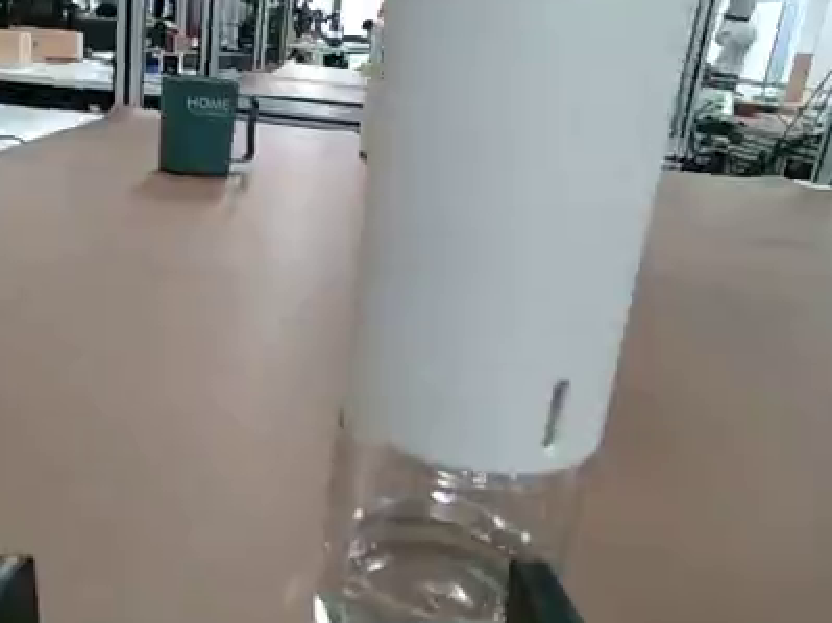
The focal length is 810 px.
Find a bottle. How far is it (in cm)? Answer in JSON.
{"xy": [536, 30], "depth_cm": 14.7}
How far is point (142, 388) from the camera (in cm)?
35.5
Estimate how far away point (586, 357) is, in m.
0.172
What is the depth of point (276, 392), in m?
0.363
